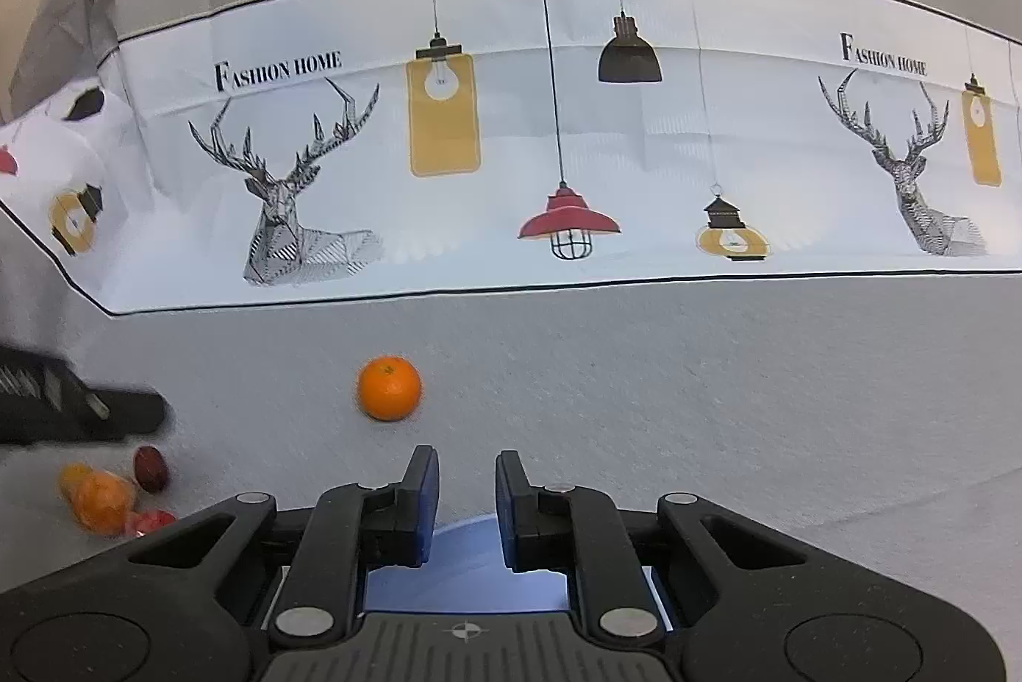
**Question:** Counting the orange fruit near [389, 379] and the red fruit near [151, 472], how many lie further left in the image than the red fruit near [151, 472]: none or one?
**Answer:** None

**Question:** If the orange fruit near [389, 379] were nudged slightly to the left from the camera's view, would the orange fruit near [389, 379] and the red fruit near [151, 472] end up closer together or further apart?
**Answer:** Closer together

